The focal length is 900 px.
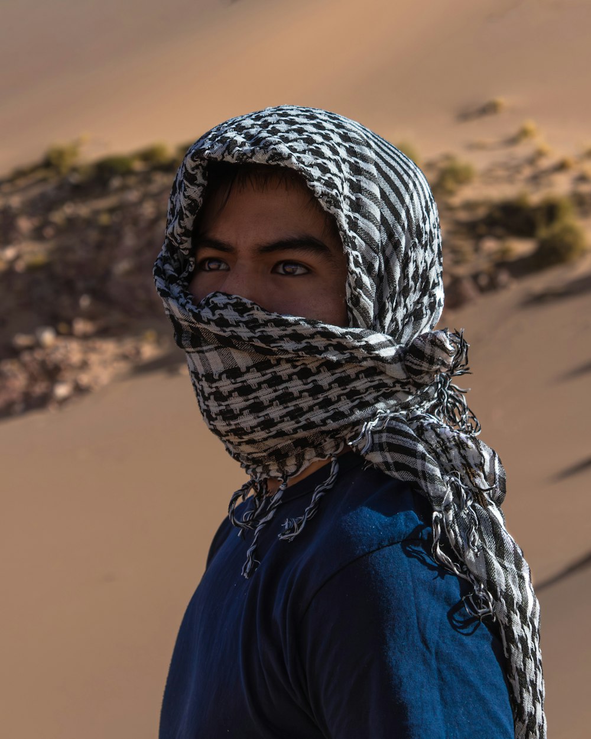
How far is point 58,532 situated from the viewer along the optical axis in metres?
8.95

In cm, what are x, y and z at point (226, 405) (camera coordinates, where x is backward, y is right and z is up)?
(-170, -13, -7)

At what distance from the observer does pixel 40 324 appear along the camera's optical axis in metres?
13.1

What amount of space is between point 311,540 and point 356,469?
148 millimetres

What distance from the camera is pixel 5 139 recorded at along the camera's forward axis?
84.5ft

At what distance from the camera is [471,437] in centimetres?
143

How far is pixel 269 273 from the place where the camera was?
5.57 ft

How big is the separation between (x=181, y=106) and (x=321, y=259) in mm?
27349

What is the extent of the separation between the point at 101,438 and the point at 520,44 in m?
21.1

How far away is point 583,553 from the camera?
21.3 feet

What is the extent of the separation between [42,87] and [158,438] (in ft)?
77.6

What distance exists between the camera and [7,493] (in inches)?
399

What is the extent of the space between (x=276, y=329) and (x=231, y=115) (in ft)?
85.5

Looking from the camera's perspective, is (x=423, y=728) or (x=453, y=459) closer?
(x=423, y=728)

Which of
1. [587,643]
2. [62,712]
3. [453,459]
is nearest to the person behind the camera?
[453,459]

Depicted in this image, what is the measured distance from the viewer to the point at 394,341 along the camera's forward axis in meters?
1.64

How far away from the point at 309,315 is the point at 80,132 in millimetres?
24771

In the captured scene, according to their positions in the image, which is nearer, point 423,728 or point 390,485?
point 423,728

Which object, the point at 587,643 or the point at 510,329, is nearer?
the point at 587,643

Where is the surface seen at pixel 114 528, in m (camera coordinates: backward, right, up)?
(-8.84, -1.77, -1.56)

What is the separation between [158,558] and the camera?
8070mm

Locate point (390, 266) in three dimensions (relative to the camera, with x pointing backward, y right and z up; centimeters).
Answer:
(-173, 18, 20)

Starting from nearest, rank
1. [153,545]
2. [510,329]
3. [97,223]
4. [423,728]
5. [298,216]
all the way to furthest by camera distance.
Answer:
[423,728], [298,216], [153,545], [510,329], [97,223]
